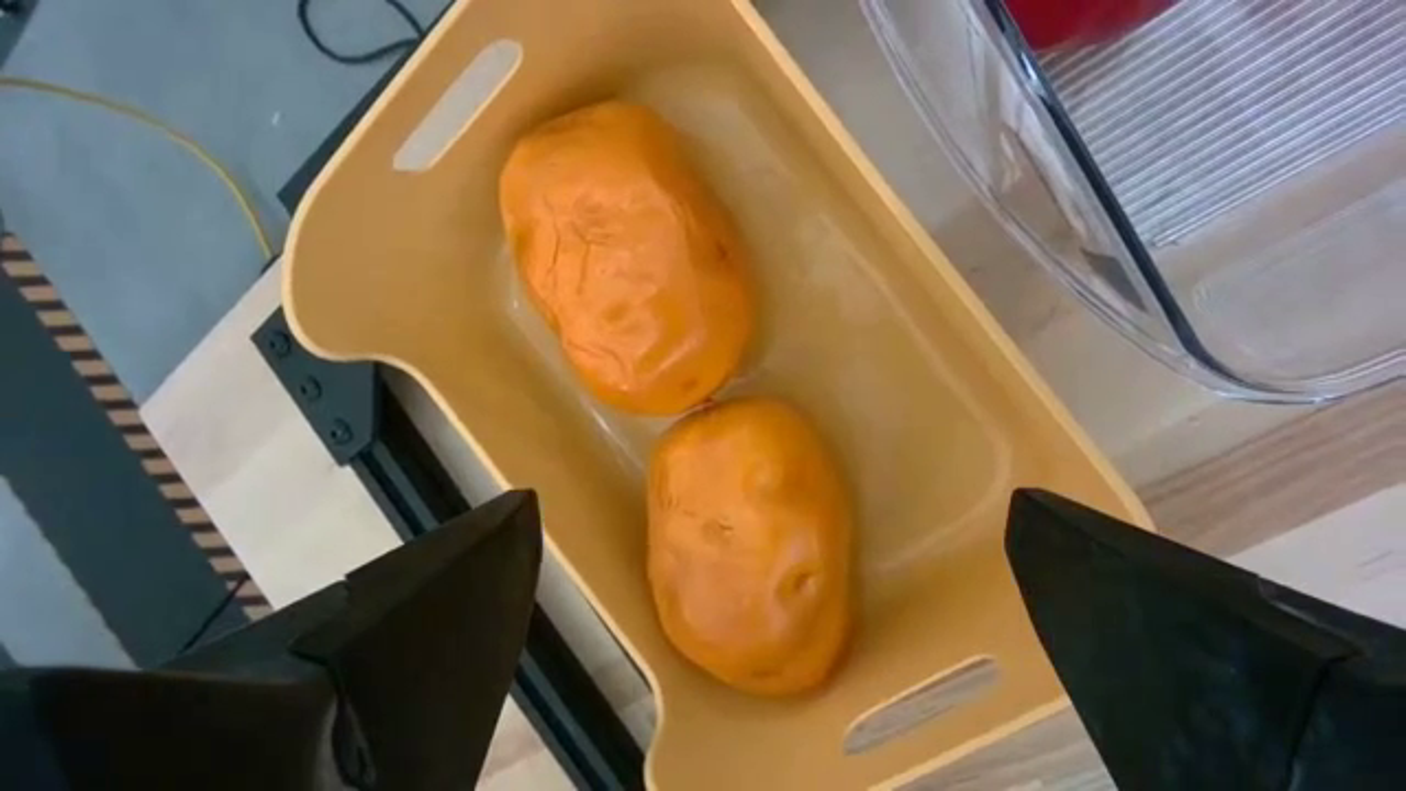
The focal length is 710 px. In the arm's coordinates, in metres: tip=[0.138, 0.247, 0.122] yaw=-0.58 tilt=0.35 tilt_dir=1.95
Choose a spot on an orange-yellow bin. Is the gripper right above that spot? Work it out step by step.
Orange-yellow bin: at (886, 352)
Spot straight below the gripper: (857, 403)
Gap right in the picture ≈ 0.009 m
Gap up in the picture ≈ 0.017 m
Picture right, in the arm's axes = (cos(yaw), sin(yaw)) = (cos(-0.58), sin(-0.58)) = (0.836, -0.548)
Picture up, in the arm's axes = (-sin(yaw), cos(yaw)) = (0.548, 0.836)
Move = gap right × picture right + gap up × picture up = 0.009 × (0.836, -0.548) + 0.017 × (0.548, 0.836) = (0.017, 0.009) m
Goal = tip + move = (0.138, 0.247) + (0.017, 0.009) = (0.155, 0.256) m
Length of the move = √(0.017² + 0.009²) = 0.019 m
Lined up (within 0.02 m)? 0.019 < 0.02, so yes
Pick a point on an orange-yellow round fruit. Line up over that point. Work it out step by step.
Orange-yellow round fruit: at (622, 234)
Spot straight below the gripper: (857, 403)
Gap right in the picture ≈ -0.054 m
Gap up in the picture ≈ 0.051 m
Picture right, in the arm's axes = (cos(yaw), sin(yaw)) = (cos(-0.58), sin(-0.58)) = (0.836, -0.548)
Picture up, in the arm's axes = (-sin(yaw), cos(yaw)) = (0.548, 0.836)
Move = gap right × picture right + gap up × picture up = -0.054 × (0.836, -0.548) + 0.051 × (0.548, 0.836) = (-0.017, 0.072) m
Goal = tip + move = (0.138, 0.247) + (-0.017, 0.072) = (0.121, 0.319) m
Length of the move = √((-0.017)² + 0.072²) = 0.074 m
Lined up before the move (within 0.02 m)? 0.074 ≥ 0.02, so no
